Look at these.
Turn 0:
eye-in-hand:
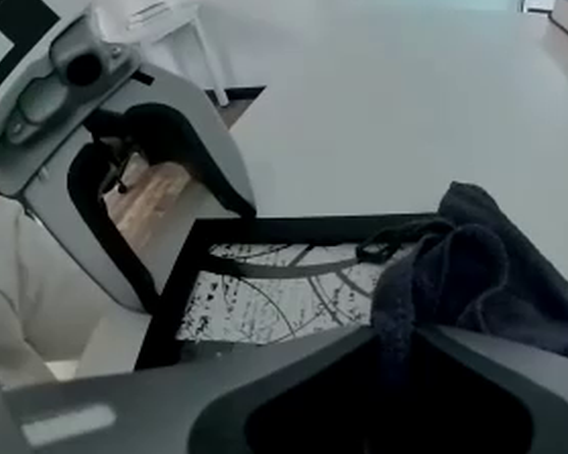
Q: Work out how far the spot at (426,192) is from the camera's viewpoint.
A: 176 mm.
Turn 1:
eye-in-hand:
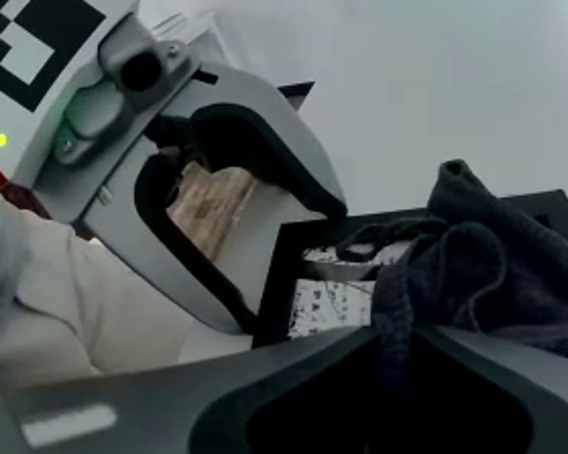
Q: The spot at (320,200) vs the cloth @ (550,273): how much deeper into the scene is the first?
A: 77 mm.
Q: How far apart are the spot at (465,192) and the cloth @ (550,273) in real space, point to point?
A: 49 mm.
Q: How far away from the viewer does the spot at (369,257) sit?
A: 147 mm.
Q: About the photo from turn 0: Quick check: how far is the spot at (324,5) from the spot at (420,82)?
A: 1719 mm.
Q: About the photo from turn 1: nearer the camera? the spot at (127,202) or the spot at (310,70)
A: The spot at (127,202).
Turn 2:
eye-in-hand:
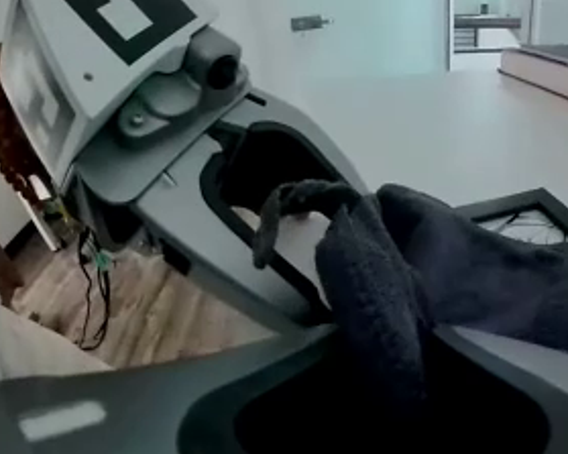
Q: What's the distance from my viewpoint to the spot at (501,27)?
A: 1520 mm.
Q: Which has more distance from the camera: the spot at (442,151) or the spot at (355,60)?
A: The spot at (355,60).
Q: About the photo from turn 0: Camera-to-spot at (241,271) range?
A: 172 mm.
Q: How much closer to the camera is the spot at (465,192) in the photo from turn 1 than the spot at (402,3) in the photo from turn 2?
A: 1307 mm.
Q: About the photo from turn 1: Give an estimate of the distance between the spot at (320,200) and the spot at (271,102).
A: 60 mm.
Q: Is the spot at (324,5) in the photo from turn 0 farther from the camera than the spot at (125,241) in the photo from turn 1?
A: Yes.
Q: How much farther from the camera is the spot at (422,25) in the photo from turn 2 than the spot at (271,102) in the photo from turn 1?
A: 1310 mm.
